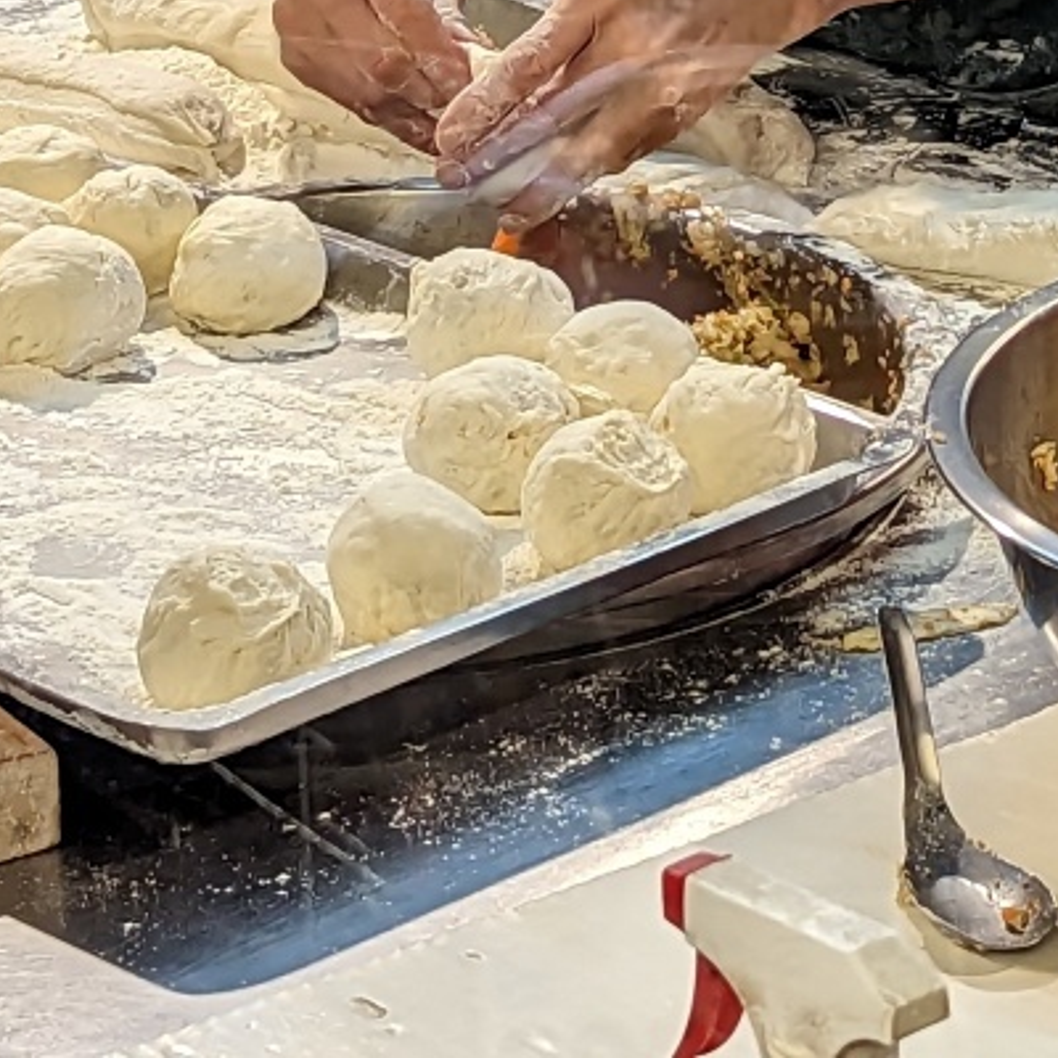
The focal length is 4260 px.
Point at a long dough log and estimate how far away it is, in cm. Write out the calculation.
Position in the image: (263, 59)
Endpoints: (83, 1), (813, 160)
Apparent size = sqrt((813 - 83)**2 + (160 - 1)**2) = 747 px
Real size ~ 41.9 cm
Depth = focal length * real size / apparent size = 4260 * 41.9 / 747 = 238.9 cm
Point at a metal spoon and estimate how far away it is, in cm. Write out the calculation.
Position in the image: (942, 839)
Endpoints: (882, 612), (998, 953)
Apparent size = sqrt((998 - 882)**2 + (953 - 612)**2) = 360 px
Real size ~ 13.0 cm
Depth = focal length * real size / apparent size = 4260 * 13.0 / 360 = 153.8 cm
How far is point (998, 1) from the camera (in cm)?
215.0
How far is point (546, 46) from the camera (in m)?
2.09
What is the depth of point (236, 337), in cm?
207.3
